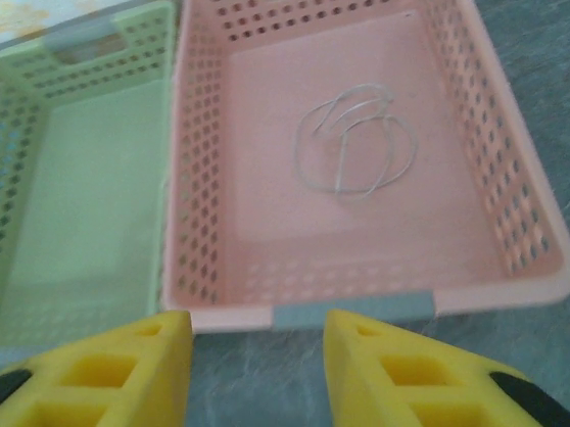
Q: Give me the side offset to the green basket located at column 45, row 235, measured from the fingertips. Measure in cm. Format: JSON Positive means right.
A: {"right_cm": -20.2}
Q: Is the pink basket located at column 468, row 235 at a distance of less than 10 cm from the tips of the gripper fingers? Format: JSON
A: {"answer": false}
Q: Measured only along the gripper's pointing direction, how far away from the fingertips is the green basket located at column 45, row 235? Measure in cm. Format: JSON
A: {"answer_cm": 24.7}
